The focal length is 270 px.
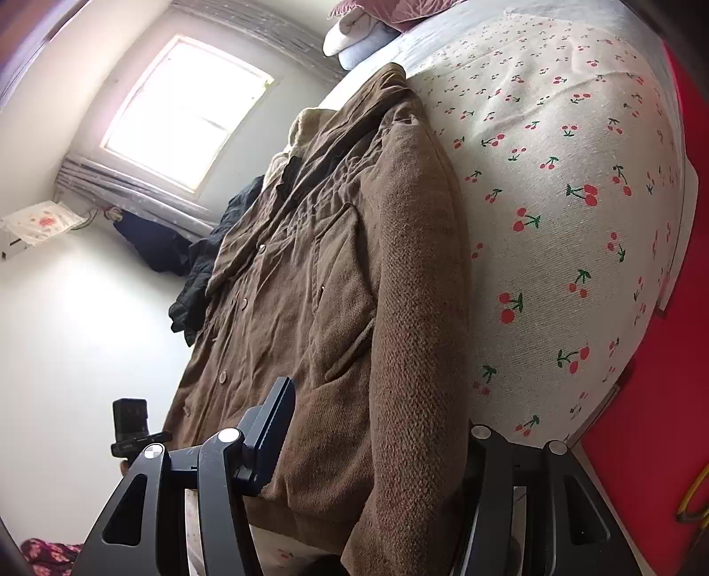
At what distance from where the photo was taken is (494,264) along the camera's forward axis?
11.5cm

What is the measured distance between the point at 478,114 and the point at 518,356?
0.639ft

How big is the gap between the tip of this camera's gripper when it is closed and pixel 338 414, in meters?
0.017

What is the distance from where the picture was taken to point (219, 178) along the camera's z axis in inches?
78.98

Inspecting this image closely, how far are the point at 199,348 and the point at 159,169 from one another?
7.763 feet

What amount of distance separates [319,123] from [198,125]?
2235 millimetres

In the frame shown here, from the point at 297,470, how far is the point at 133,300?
222.6 centimetres

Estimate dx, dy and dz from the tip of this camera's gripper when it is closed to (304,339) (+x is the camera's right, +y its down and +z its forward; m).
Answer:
(-0.040, -0.014, 0.075)

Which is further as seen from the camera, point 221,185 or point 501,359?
point 221,185

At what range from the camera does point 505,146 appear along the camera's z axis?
0.132 m

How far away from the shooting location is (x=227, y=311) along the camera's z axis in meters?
0.464

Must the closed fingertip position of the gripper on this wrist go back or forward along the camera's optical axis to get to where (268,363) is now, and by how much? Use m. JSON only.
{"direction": "forward", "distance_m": 0.098}

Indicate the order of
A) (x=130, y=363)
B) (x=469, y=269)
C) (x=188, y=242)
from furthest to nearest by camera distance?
1. (x=188, y=242)
2. (x=130, y=363)
3. (x=469, y=269)

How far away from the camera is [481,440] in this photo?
2.80 inches

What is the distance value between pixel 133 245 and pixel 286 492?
2.598 meters

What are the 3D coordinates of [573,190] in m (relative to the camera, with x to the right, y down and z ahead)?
(0.102, -0.056, 0.089)

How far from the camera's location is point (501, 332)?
10.3cm

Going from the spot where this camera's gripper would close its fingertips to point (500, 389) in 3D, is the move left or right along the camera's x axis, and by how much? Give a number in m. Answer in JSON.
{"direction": "right", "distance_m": 0.058}

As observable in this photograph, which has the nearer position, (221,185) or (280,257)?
(280,257)

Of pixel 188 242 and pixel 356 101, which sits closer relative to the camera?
pixel 356 101

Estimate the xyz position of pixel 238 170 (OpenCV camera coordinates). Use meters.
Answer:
(-1.037, -1.230, 2.035)

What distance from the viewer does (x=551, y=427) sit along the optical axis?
80 millimetres

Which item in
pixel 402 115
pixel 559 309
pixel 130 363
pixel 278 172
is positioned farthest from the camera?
pixel 130 363

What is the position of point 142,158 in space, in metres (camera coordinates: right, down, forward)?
(-1.941, -1.373, 1.631)

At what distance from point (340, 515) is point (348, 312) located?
0.100 metres

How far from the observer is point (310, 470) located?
113mm

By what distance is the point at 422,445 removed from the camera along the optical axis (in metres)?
0.067
